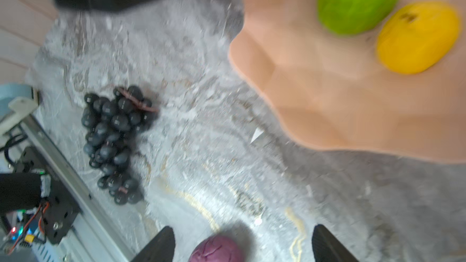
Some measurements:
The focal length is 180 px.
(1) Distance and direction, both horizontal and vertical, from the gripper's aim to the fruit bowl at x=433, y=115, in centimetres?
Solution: right 15.0 cm, up 3.8 cm
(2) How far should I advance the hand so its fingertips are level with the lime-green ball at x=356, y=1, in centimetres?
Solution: 11.9 cm
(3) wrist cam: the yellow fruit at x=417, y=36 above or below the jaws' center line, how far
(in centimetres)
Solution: up 8.8 cm
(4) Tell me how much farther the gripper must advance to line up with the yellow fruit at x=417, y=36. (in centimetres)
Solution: 8.8 cm
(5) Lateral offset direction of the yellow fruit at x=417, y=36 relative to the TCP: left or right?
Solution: right
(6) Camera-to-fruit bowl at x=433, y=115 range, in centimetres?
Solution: 13.8 cm
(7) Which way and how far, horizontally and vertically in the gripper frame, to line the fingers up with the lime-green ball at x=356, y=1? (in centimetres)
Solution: right 9.9 cm, up 11.4 cm
